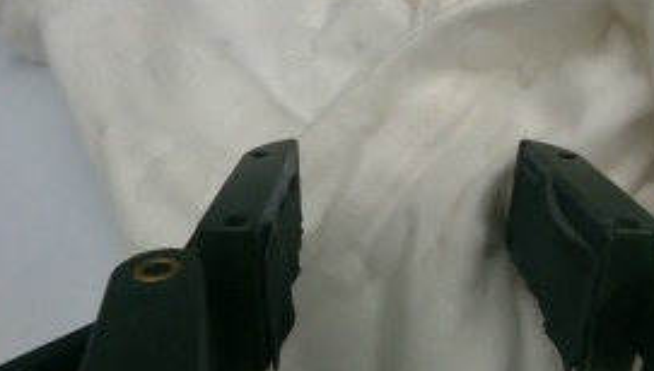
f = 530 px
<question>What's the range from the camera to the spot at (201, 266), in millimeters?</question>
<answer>76 mm</answer>
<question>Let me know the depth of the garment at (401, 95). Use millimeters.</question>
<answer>130 mm</answer>
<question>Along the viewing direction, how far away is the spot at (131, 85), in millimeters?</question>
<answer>148 mm</answer>
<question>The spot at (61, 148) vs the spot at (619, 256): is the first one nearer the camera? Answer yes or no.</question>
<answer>no</answer>
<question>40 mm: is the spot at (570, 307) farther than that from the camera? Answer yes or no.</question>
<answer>yes</answer>
